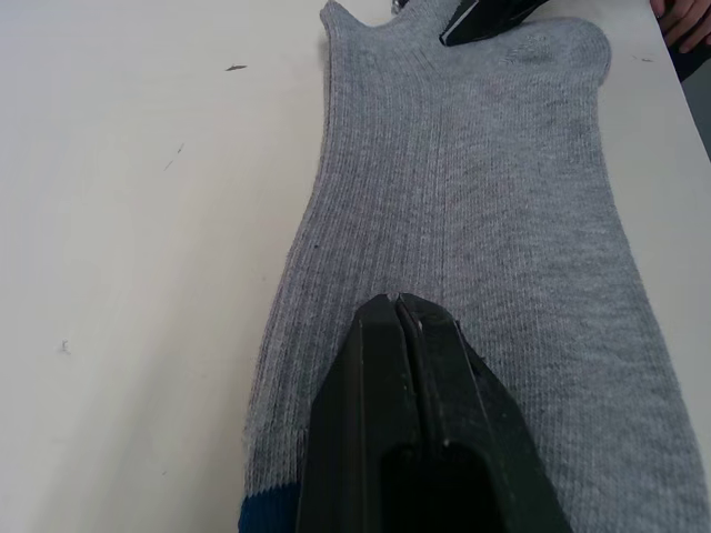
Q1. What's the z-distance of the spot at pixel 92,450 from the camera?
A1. 8.5 centimetres.

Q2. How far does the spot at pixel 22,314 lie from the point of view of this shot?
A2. 10.2 centimetres.

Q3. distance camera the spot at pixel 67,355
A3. 9.6 centimetres.

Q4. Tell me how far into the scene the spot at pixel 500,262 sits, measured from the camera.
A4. 10.0 centimetres.

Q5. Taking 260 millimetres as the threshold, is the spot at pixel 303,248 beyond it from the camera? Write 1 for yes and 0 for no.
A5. 0

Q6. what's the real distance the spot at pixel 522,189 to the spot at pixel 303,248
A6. 5.8 centimetres.

